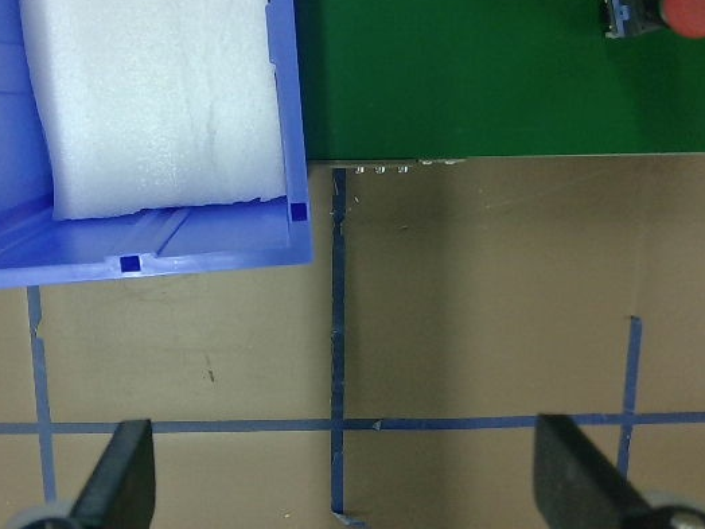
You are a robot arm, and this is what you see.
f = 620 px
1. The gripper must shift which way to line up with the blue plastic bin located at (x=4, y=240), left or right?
left
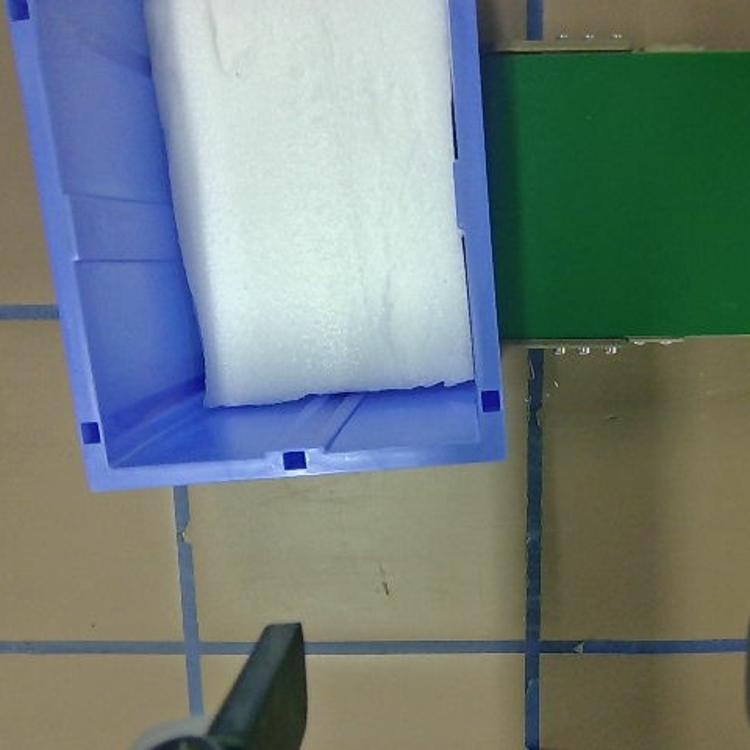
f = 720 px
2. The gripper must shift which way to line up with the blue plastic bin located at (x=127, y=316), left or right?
left
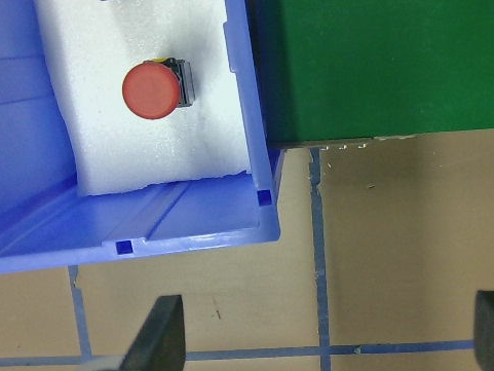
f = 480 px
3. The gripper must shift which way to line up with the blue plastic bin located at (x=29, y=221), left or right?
left
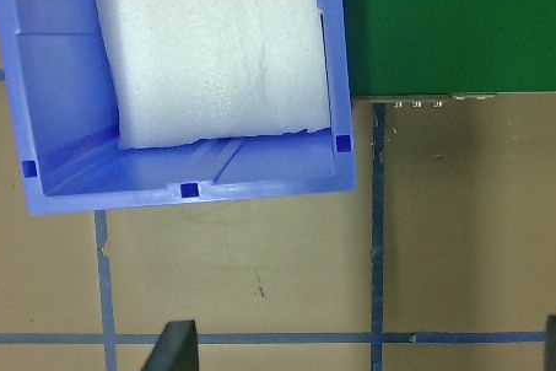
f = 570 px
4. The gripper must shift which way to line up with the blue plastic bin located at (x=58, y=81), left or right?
left
